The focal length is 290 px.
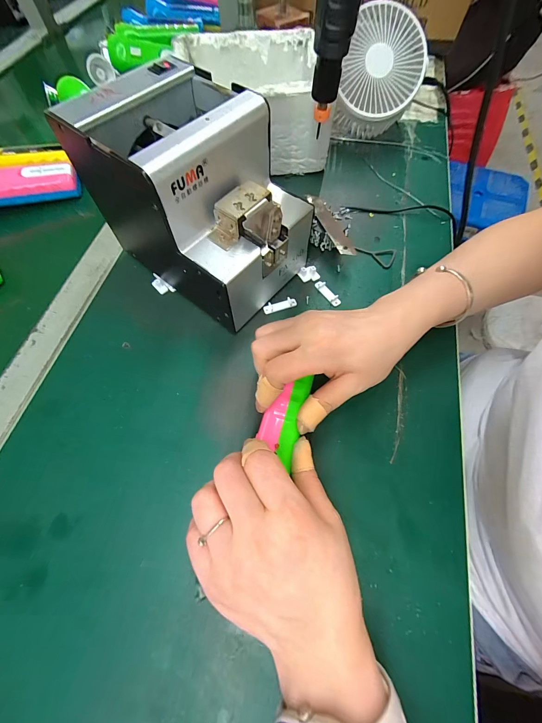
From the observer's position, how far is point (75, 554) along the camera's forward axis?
219 millimetres

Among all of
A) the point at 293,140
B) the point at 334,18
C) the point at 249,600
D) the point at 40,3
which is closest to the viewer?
the point at 249,600

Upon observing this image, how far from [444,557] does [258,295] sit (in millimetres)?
280

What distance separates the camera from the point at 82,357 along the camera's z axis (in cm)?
28.8

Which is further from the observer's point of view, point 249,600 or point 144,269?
point 144,269

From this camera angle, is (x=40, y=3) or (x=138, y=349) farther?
(x=40, y=3)

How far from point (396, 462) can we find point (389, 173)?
15.76 inches

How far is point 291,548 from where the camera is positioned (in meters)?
0.15

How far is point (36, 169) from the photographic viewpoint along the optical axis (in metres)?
0.36

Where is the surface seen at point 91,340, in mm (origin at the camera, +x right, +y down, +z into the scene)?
(-185, -22, 297)

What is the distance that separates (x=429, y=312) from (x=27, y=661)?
1.258 ft

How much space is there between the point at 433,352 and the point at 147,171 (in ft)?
0.94

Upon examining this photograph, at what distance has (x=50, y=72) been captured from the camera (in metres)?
0.65

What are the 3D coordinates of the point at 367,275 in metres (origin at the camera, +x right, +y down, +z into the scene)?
(0.114, -0.102, 0.340)

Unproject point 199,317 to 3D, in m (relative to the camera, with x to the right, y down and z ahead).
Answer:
(-0.077, -0.047, 0.308)

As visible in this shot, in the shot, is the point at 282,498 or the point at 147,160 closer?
the point at 282,498

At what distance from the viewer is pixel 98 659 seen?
0.638 ft

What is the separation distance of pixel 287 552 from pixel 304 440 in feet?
0.25

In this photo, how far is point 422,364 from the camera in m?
0.29

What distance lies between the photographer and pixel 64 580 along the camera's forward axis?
0.697 ft

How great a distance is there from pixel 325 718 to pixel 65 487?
0.754ft

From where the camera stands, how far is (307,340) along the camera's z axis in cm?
21.3

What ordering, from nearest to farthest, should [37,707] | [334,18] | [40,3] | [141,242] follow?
[37,707]
[334,18]
[141,242]
[40,3]
